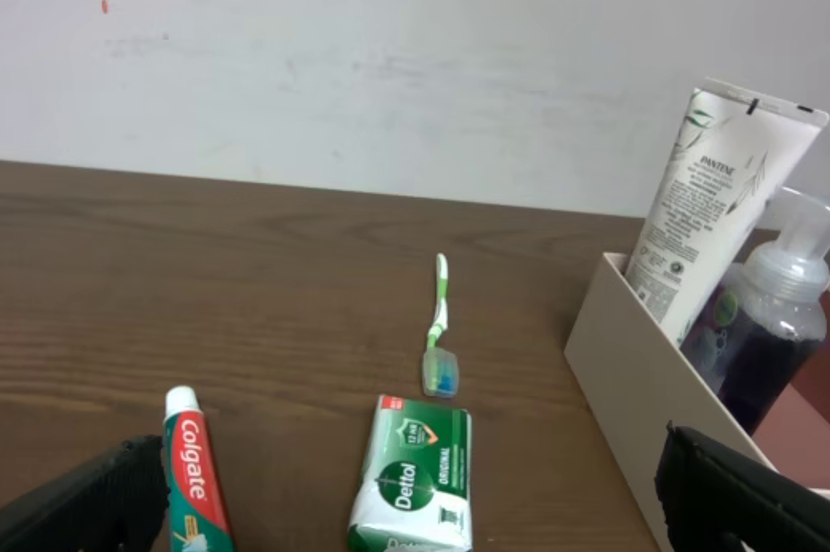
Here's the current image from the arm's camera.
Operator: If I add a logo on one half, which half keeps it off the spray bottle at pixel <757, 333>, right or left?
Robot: left
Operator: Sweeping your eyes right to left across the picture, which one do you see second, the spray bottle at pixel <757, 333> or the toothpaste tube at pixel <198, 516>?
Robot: the toothpaste tube
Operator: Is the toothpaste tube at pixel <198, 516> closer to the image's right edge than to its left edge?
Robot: no
